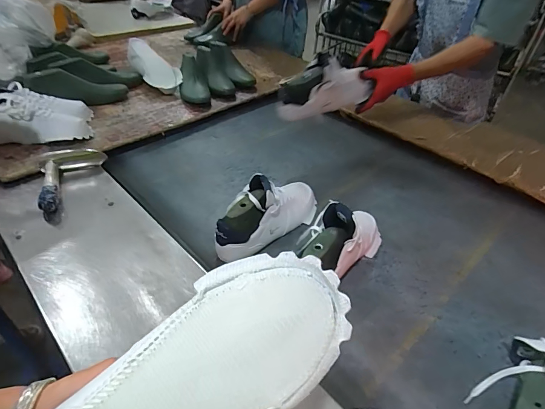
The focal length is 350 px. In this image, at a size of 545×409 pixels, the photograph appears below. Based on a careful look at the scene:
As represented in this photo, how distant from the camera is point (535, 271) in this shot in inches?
28.34

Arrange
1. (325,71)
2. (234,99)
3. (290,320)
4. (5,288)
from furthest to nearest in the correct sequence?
(5,288), (234,99), (325,71), (290,320)

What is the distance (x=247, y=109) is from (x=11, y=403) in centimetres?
102.8

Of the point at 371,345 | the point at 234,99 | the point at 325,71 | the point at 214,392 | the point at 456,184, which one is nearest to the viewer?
the point at 214,392

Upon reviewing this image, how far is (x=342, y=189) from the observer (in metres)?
0.886

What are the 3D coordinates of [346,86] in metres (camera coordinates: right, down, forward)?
(0.187, -0.296, 0.890)

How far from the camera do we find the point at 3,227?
0.680 m

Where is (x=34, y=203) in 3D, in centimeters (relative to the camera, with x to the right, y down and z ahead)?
(-49.9, -0.2, 74.2)

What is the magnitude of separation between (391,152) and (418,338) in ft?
1.858

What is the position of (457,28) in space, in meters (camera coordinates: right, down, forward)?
(0.528, -0.503, 1.008)

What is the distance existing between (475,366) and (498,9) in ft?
2.752

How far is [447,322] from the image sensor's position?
2.023ft

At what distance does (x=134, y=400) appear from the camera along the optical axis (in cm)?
23.2

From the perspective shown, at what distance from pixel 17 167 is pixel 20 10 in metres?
0.580

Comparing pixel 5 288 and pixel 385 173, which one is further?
pixel 5 288

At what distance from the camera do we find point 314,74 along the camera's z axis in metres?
0.837

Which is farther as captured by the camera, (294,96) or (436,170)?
(436,170)

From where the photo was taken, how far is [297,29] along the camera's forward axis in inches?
62.36

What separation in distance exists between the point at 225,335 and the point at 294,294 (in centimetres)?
6.1

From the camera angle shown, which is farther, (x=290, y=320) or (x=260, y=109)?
(x=260, y=109)

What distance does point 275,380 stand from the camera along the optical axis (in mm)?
251

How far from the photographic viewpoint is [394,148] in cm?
101.8

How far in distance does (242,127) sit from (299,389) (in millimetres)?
940
